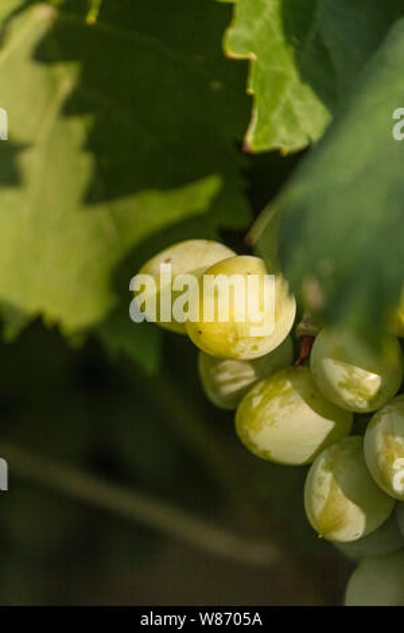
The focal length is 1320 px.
The green grape @ (290, 418) is approximately 17 mm in width.
The green grape @ (290, 418) has a depth from the camera of 229 mm.
